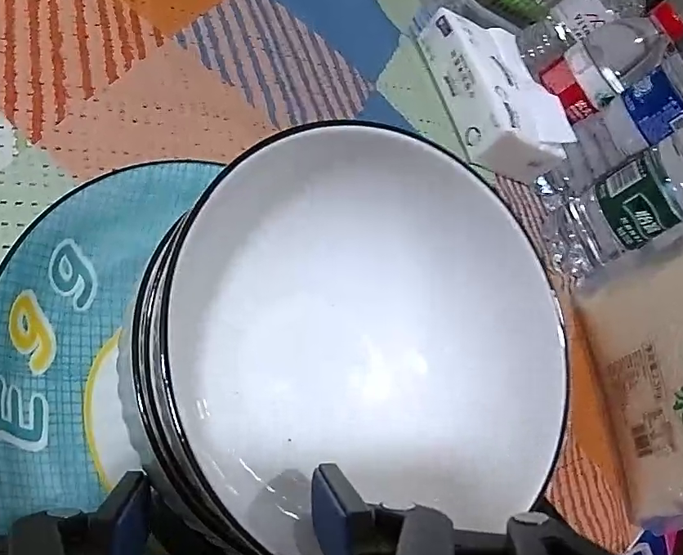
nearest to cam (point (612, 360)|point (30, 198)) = Point (30, 198).
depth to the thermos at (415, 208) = Not in the image.
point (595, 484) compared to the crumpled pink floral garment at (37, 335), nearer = Not visible.
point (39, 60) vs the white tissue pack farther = The white tissue pack.
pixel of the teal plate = (33, 360)
